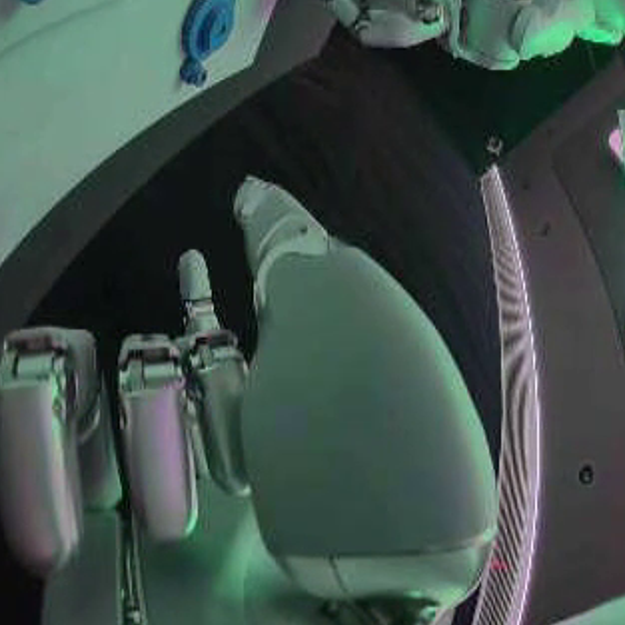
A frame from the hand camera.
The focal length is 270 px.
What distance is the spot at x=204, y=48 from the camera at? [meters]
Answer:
0.173 m.
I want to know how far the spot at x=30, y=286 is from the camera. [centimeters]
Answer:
14.5 cm.
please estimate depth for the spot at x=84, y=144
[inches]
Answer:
5.1 in.
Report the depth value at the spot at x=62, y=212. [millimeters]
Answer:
153 mm.
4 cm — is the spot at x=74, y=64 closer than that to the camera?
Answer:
Nope.
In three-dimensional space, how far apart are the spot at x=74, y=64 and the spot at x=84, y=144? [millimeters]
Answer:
56 mm.
